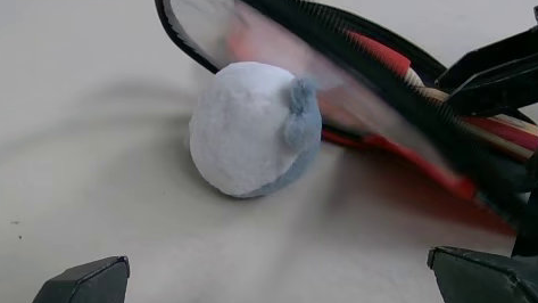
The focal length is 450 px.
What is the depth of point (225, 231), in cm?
21.8
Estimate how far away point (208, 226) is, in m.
0.218
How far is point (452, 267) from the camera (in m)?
0.095
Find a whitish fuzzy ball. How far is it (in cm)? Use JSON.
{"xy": [248, 128], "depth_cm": 19.6}
